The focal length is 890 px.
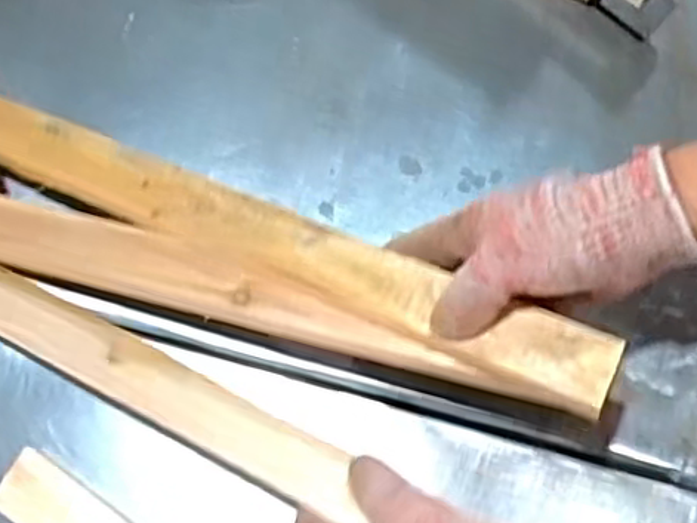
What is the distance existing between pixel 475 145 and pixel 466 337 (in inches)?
7.02

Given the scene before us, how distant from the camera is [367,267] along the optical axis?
488mm

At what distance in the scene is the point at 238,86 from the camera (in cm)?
61.8

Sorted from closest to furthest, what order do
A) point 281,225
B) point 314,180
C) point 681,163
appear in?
point 681,163
point 281,225
point 314,180

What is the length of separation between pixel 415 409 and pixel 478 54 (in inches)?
9.90

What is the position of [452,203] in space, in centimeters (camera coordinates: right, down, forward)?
(6.7, -3.7, 57.6)

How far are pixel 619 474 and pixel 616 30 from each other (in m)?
0.30

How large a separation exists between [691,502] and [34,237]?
42.4 centimetres

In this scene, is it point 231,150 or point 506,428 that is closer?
point 506,428

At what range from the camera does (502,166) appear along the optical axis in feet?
1.92

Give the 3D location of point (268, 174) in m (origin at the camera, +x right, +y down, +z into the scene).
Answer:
(-0.054, -0.059, 0.601)

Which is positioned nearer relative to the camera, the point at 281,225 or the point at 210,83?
the point at 281,225

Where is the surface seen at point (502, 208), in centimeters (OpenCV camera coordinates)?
(8.0, -2.8, 46.2)

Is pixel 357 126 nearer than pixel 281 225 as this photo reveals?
No

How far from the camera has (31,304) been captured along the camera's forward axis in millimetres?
533

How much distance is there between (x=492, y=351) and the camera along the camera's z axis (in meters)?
0.46

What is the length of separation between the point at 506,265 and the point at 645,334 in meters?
0.15

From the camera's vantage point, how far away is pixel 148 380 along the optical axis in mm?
498

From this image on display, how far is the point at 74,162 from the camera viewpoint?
21.73 inches

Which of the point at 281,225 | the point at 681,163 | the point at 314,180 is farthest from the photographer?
the point at 314,180

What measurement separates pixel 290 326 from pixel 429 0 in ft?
0.90

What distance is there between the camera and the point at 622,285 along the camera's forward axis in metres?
0.45

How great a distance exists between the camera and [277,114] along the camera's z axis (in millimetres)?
611
